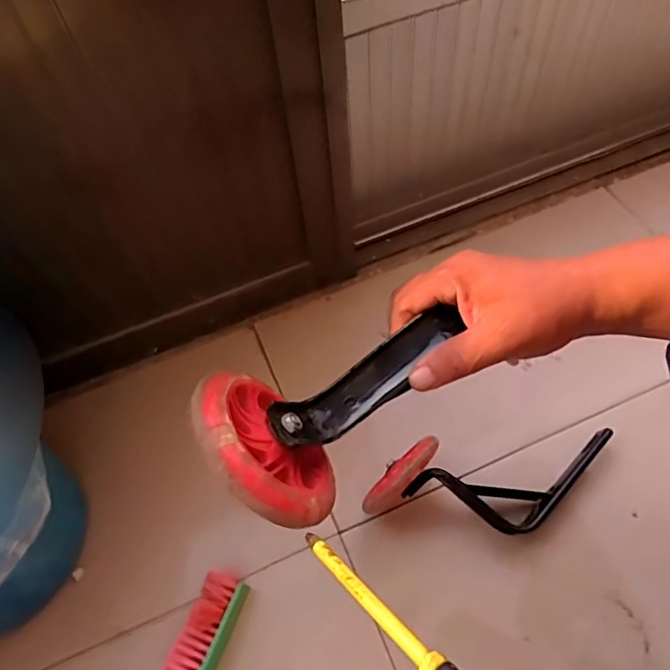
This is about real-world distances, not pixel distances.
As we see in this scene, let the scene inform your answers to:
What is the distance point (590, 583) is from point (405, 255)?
0.490m

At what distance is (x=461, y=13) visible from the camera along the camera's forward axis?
639 millimetres

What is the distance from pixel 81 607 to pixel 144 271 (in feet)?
1.302

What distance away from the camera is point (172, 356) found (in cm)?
78.5

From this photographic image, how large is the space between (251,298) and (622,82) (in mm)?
684

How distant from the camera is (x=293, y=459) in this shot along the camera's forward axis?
0.329m

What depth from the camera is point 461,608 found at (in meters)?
0.574

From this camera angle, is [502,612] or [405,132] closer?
[502,612]

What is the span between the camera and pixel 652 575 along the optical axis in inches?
22.75

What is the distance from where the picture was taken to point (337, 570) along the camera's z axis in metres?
0.235

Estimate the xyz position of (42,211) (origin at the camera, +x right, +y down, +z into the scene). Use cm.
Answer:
(-33.9, -14.3, 63.4)

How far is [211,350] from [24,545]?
36.5 centimetres

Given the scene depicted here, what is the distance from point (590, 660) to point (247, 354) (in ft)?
1.797

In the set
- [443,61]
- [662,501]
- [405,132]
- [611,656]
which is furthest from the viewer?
[405,132]

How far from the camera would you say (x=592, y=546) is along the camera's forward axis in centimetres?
59.5

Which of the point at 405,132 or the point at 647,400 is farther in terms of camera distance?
the point at 405,132

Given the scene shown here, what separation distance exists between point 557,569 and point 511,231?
0.502m

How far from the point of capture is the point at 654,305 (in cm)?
31.2

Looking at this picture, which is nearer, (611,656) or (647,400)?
(611,656)

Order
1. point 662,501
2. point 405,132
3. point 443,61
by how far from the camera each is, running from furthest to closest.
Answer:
point 405,132 → point 443,61 → point 662,501

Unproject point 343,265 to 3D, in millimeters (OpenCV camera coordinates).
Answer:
(12, -100, 792)

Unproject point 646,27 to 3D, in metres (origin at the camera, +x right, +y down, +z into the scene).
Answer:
(0.442, -0.436, 0.777)

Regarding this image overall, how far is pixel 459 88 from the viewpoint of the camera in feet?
2.585
